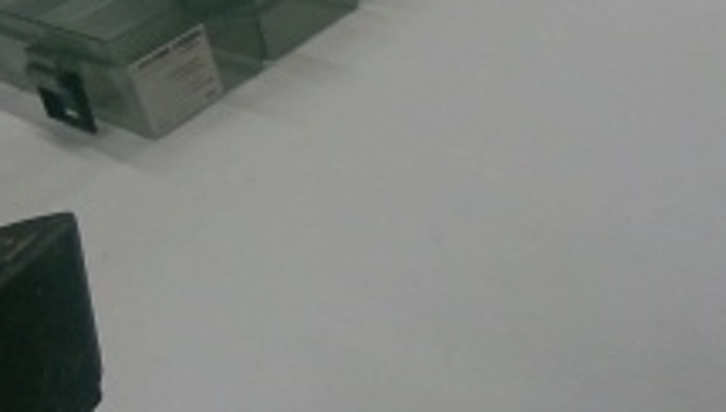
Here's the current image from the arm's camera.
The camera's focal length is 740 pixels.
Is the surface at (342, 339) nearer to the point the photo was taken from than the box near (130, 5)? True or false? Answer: true
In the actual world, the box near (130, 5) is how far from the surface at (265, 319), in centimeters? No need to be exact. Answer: 17 centimeters
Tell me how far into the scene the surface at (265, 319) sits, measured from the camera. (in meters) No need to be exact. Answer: 0.19 meters
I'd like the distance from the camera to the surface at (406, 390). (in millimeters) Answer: 167 millimeters
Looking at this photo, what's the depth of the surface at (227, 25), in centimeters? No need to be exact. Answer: 29 centimeters
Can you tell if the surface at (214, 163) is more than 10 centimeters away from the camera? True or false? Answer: true
